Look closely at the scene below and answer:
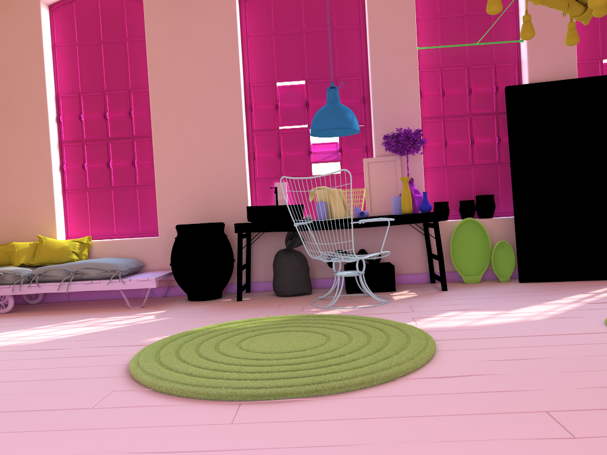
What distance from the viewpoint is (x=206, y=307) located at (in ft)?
17.2

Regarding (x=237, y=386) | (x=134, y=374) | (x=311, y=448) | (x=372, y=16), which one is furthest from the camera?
(x=372, y=16)

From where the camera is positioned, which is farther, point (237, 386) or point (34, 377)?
point (34, 377)

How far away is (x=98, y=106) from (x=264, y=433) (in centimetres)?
547

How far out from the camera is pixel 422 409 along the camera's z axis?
7.36ft

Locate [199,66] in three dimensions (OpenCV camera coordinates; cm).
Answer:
(-121, -195, 613)

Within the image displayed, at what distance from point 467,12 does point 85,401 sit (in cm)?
580

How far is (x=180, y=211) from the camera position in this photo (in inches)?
244

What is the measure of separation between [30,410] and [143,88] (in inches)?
186

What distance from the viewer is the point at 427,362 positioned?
2.92m

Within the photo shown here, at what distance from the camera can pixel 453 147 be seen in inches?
246

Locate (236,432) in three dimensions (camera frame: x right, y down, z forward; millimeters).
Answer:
(-269, 798, 2106)

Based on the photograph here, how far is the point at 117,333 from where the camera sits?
13.9 feet

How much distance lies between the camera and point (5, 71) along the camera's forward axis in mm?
6244

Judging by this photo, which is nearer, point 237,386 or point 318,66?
point 237,386

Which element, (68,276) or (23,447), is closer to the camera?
(23,447)

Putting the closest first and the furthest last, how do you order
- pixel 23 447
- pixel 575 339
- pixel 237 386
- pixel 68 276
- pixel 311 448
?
pixel 311 448
pixel 23 447
pixel 237 386
pixel 575 339
pixel 68 276

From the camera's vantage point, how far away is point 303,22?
6268mm

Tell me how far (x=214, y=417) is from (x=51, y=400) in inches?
37.3

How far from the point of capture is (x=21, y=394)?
2755 millimetres

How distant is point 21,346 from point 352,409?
2857 mm

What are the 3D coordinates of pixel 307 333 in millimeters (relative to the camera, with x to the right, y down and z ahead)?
(26, 681, 3568)

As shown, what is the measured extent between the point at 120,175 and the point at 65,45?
1.72 metres
